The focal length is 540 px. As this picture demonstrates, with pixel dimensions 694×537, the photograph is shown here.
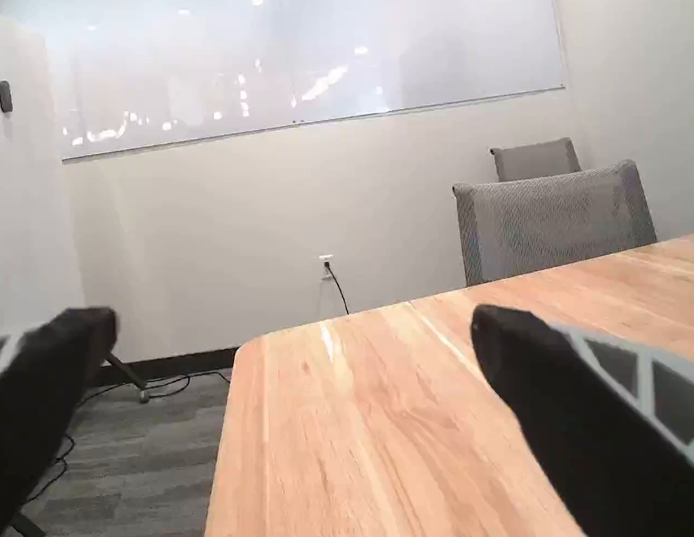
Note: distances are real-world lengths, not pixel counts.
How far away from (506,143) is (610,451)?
2925 millimetres

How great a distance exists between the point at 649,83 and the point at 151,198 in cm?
238.7

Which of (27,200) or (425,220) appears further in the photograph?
(425,220)

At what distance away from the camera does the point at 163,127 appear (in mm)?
2560

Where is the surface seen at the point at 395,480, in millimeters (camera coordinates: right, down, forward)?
(44, 187, 488)

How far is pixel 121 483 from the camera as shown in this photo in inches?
73.91

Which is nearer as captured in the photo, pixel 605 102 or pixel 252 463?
pixel 252 463

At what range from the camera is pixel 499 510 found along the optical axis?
428 mm

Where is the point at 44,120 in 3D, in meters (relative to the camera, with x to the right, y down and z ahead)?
(-1.362, -0.640, 2.187)

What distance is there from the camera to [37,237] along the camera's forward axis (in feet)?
6.844

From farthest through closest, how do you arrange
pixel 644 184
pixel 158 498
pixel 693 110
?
1. pixel 644 184
2. pixel 693 110
3. pixel 158 498

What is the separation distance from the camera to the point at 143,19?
245.2cm

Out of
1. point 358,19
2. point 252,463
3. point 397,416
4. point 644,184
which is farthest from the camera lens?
point 358,19

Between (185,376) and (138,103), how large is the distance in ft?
4.714

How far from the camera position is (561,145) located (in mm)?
2763

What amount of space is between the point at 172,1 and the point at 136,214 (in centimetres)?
111.3

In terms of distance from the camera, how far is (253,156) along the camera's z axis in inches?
104.12

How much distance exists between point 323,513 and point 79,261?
2500 mm

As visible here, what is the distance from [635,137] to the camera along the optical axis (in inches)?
93.94

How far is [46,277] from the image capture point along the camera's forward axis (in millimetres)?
2139

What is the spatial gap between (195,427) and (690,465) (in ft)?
7.818

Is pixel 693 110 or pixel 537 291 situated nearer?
pixel 537 291

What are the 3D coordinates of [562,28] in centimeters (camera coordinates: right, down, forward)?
(117.6, -125.0, 269.6)
